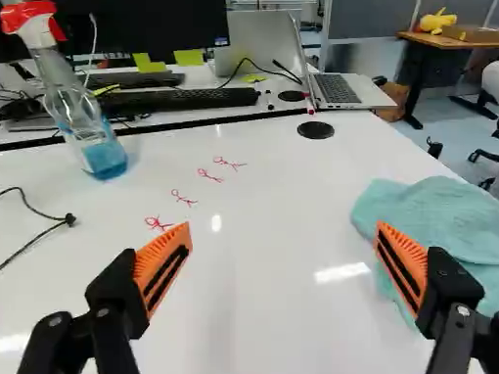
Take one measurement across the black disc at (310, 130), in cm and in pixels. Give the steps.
Actual span ≈ 8.8 cm
Edges: (297, 130), (334, 130)
Span in pixels = 334 - 297 = 37 px
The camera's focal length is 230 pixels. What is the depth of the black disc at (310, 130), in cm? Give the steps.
Distance = focal length × actual span / span in pixels = 230 × 8.8 / 37 = 54.7 cm
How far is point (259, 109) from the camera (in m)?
0.661
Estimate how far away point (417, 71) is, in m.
2.176
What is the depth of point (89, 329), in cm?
10.0
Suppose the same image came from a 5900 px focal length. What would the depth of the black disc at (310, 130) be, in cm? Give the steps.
Distance = focal length × actual span / span in pixels = 5900 × 8.8 / 37 = 1403.2 cm
